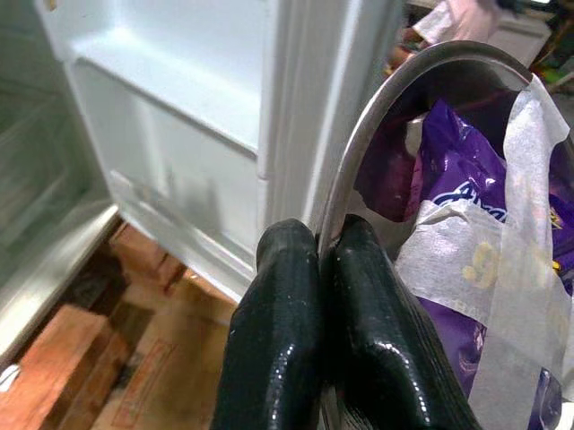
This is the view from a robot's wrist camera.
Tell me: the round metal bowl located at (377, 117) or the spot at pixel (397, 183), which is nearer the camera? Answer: the round metal bowl located at (377, 117)
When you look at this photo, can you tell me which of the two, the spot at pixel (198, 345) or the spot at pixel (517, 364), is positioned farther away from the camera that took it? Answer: the spot at pixel (198, 345)
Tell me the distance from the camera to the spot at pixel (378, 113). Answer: about 89 mm
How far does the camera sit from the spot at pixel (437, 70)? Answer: about 119 mm
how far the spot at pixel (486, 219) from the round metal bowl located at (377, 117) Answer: about 57 mm
